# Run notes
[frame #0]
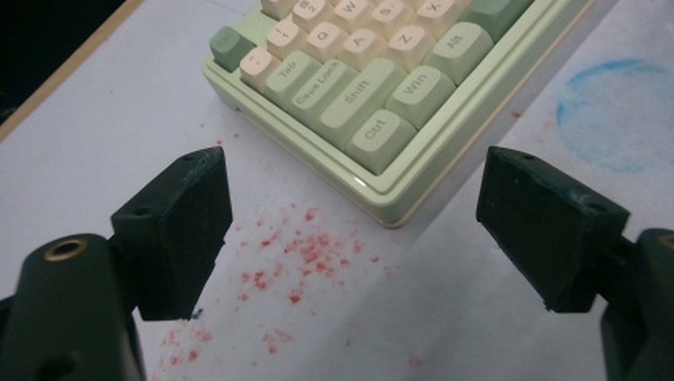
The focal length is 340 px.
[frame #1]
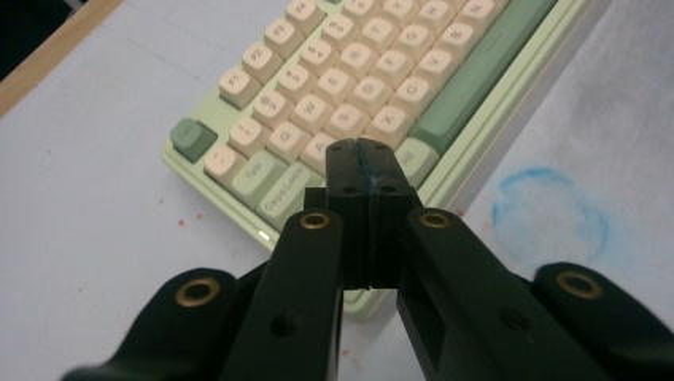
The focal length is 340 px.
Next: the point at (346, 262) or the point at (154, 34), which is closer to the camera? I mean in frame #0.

the point at (346, 262)

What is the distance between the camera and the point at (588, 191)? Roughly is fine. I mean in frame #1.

approx. 15 centimeters

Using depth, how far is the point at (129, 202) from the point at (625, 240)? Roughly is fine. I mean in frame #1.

approx. 27 centimeters

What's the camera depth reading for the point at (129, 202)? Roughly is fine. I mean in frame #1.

approx. 22 centimeters

